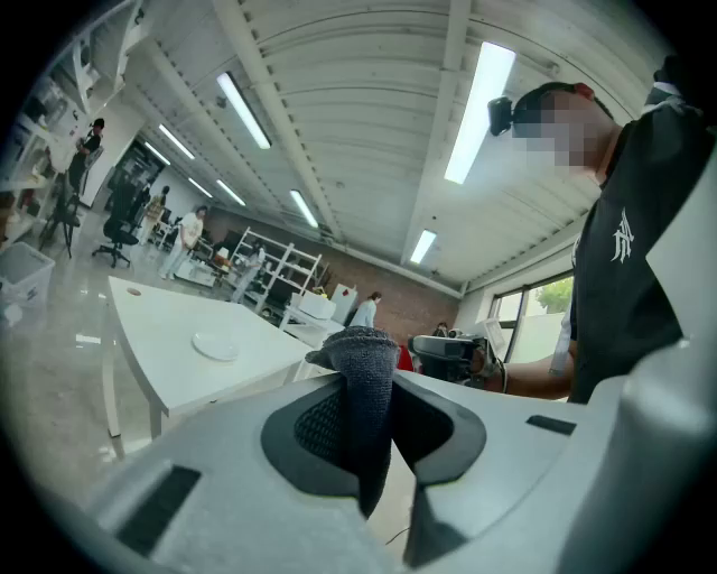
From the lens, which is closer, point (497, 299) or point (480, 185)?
point (480, 185)

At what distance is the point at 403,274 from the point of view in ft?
15.34

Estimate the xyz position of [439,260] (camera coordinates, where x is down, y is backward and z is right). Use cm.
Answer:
(-65.1, -395.6, 185.4)

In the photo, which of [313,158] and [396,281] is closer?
[313,158]

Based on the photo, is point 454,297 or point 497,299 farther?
point 454,297

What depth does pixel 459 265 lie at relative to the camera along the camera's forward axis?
144.43 inches

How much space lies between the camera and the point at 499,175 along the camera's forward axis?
1.39 metres

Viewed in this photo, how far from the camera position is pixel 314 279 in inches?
194.90

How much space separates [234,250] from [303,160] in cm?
432.3

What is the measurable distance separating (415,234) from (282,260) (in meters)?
3.58

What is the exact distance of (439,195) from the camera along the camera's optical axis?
215.7cm

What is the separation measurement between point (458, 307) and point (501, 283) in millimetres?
1792

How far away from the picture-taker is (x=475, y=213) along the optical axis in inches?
83.20

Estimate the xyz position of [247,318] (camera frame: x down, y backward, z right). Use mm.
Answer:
(186, -866, -684)

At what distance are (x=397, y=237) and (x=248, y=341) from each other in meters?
3.76

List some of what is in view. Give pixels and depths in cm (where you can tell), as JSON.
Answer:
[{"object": "plate", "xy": [215, 348], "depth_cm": 44.7}, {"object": "cloth", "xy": [366, 387]}]

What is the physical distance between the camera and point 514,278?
250.3 cm

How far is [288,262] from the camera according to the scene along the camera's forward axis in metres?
4.75
